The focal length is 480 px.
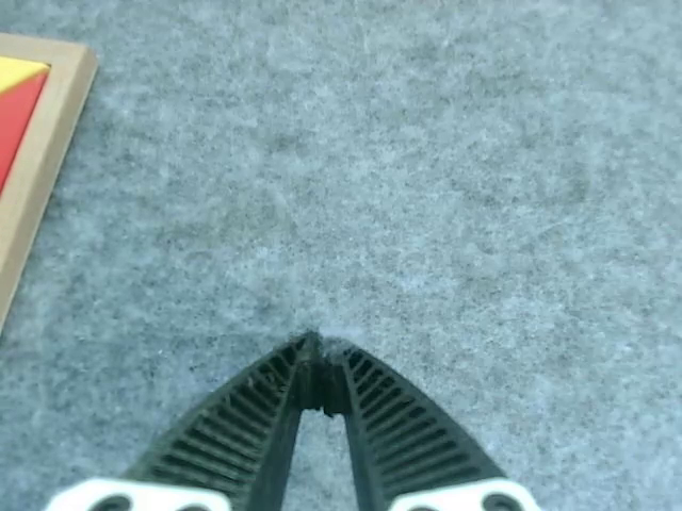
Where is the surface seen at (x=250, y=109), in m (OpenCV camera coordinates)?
(-0.036, -0.052, 0.169)

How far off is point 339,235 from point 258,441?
78 millimetres

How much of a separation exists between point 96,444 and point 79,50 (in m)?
0.132

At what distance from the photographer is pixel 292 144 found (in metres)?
0.165

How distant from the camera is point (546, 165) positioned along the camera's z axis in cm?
16.1

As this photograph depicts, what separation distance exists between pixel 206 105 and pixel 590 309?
14.5cm

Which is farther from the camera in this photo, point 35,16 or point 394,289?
point 35,16

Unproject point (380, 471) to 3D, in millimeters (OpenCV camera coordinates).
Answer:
(5, 38, 85)

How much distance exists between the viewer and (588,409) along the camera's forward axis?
0.141 meters

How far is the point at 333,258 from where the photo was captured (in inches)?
6.06

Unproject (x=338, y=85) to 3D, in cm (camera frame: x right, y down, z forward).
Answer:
(-0.5, -6.1, 17.1)

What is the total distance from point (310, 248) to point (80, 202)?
7.9 centimetres

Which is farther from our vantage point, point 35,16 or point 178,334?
point 35,16

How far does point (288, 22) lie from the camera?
17.9 cm

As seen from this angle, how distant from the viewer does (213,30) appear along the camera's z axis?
17.9 centimetres

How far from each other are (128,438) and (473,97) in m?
0.156

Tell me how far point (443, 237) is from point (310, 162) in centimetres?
5.2

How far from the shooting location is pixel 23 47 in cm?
16.9

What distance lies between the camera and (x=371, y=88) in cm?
17.1

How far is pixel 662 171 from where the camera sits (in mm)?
160

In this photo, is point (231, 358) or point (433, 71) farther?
point (433, 71)
